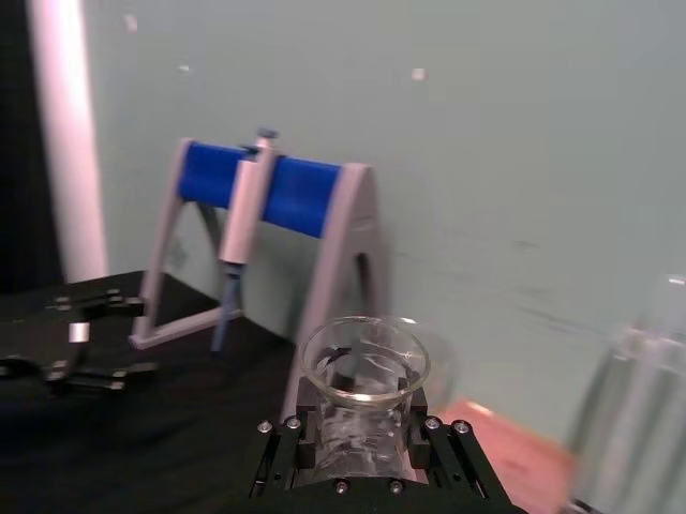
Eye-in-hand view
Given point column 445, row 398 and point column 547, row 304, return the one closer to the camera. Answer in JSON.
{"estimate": "point column 547, row 304"}
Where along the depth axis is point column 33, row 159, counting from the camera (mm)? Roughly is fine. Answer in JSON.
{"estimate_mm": 875}
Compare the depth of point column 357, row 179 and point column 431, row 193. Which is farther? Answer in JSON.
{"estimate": "point column 431, row 193"}
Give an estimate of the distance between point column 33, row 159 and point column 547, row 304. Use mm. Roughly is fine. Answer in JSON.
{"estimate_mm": 997}
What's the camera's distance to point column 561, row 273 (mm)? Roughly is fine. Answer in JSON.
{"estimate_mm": 356}
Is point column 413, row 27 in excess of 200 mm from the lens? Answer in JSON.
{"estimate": true}
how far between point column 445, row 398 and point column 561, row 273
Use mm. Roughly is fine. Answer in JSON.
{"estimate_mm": 186}
